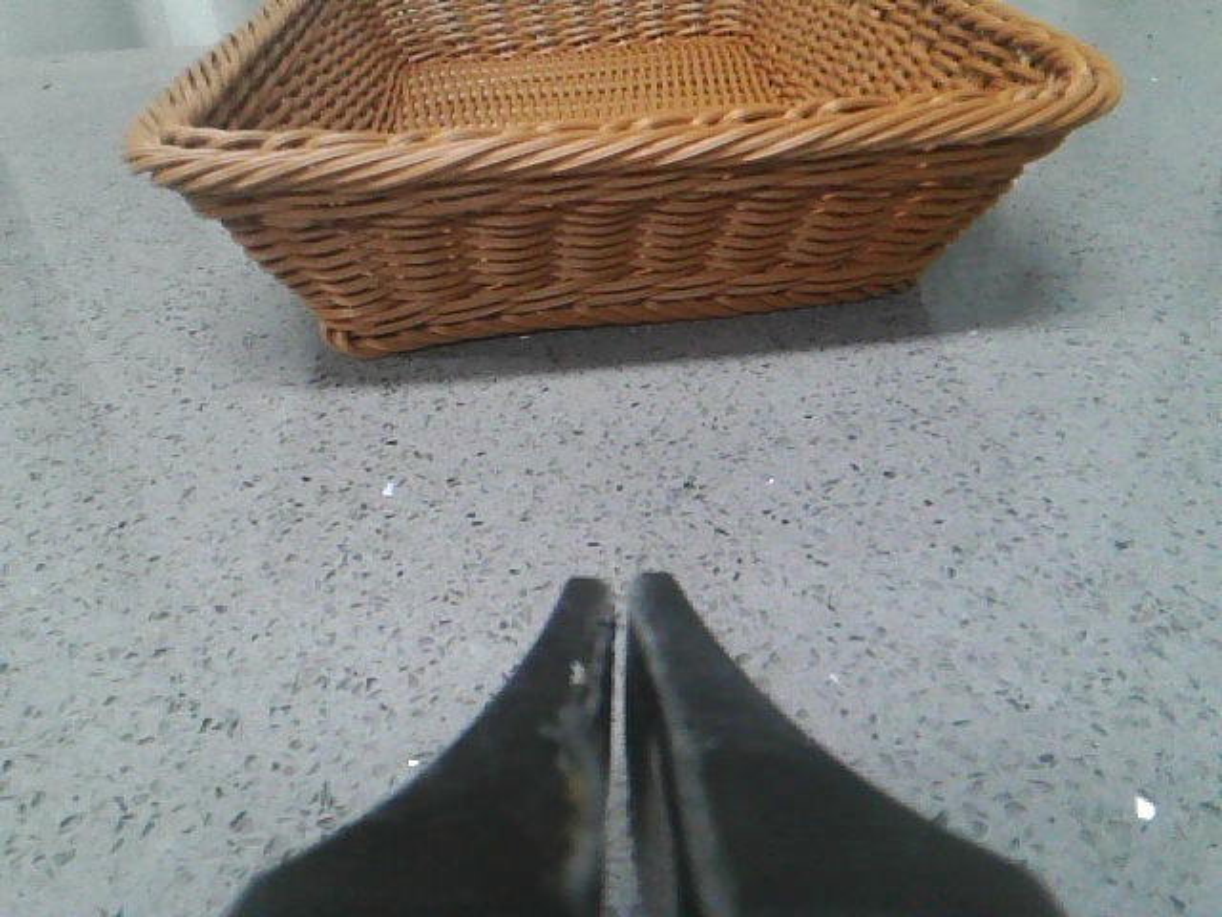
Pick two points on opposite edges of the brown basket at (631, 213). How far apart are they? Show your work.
True size ~ 19.9 cm
Edge pixels: (149, 178), (1014, 178)
Size in the image = 1014 - 149 = 865 px
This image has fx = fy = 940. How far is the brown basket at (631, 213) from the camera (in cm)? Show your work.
Depth = focal length * true size / size in the image = 940 * 19.9 / 865 = 21.6 cm
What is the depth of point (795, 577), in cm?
18.7
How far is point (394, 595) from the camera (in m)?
0.188
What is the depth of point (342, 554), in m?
0.198
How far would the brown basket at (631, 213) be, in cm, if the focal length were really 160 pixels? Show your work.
Depth = focal length * true size / size in the image = 160 * 19.9 / 865 = 3.7 cm
